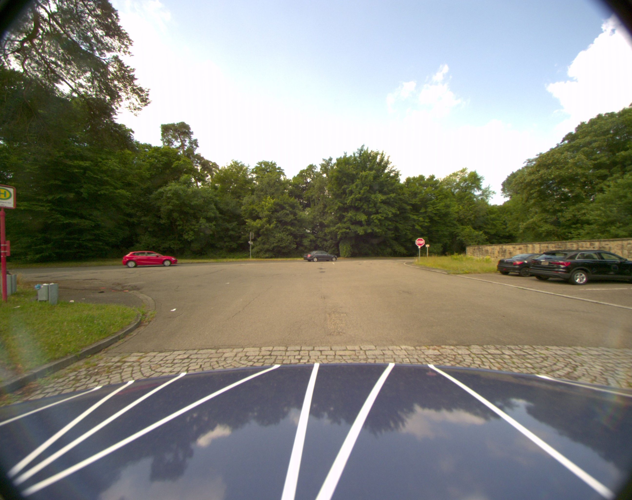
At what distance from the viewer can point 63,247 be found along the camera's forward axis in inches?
1050

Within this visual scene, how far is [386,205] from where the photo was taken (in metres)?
36.2

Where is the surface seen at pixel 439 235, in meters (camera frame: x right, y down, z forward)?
(29.72, -4.08, 53.91)

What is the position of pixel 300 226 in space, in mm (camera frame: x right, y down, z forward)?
(-3147, -4632, 40489)

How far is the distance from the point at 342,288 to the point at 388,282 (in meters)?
3.20

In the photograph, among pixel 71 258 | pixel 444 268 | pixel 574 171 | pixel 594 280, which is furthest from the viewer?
pixel 574 171

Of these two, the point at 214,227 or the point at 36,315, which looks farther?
the point at 214,227

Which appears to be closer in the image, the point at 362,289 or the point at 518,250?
the point at 362,289

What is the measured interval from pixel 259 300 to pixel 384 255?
129 ft

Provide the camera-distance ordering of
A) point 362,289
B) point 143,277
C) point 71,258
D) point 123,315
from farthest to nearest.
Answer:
point 71,258
point 143,277
point 362,289
point 123,315

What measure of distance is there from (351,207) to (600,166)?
108 feet

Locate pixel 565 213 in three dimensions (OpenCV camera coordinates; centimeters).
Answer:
(3391, -538, 3036)

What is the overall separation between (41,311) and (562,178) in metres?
46.5

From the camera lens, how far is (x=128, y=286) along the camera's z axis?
11.9 metres

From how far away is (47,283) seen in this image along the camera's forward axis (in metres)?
12.0

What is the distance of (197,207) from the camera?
31.3m

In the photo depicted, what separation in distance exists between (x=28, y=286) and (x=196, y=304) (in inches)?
358

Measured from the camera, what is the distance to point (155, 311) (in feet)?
21.4

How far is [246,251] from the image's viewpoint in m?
43.5

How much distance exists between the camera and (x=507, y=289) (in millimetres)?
10149

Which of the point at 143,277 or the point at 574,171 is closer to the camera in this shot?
the point at 143,277

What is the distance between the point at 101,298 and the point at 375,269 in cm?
1609

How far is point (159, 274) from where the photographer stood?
51.2 ft
